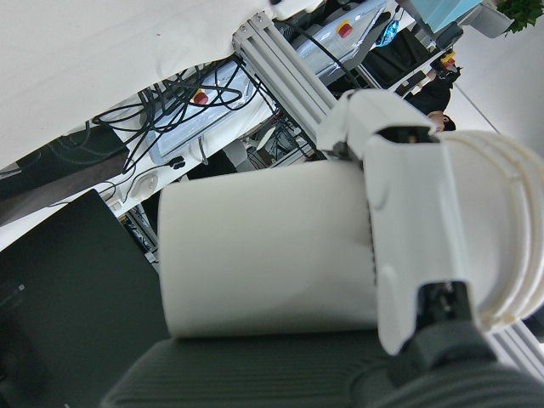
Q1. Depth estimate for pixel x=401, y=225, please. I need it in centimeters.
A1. 9

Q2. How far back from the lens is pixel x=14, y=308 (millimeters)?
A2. 610

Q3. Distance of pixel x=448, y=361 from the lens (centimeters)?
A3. 8

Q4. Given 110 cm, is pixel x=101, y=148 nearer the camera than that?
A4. Yes.

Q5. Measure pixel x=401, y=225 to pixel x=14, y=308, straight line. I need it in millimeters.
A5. 692

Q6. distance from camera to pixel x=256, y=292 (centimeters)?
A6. 11

